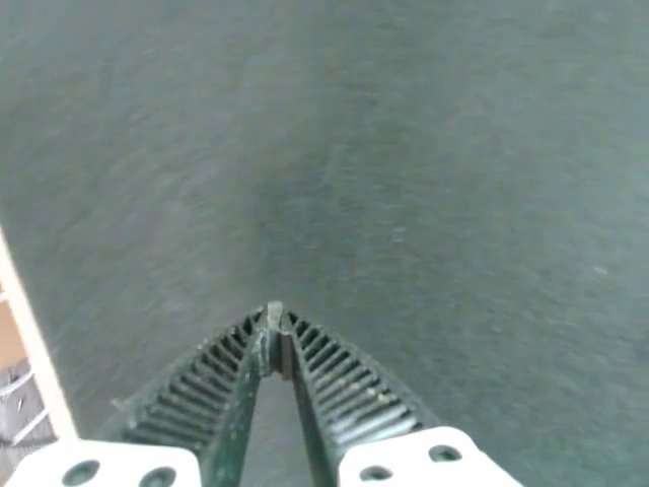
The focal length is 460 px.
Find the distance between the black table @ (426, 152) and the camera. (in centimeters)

Approximately 15.5 cm.

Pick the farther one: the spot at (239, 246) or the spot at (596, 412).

The spot at (239, 246).

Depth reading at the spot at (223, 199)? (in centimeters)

Approximately 16.5 cm.

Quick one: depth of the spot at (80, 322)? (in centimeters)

Approximately 16.6 cm.

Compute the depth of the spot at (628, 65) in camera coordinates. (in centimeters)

Approximately 14.8 cm.

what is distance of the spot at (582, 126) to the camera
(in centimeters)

Approximately 14.8 cm.

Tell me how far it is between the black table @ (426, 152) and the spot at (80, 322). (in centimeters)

Approximately 13.7 cm.

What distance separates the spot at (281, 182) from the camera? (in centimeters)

Approximately 16.2 cm.

